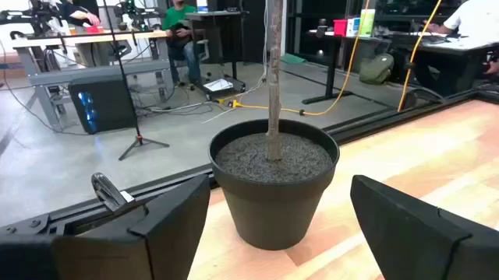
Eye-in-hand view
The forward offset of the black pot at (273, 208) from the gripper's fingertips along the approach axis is 7.6 centimeters.
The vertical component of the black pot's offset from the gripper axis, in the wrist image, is 6.4 centimeters down.
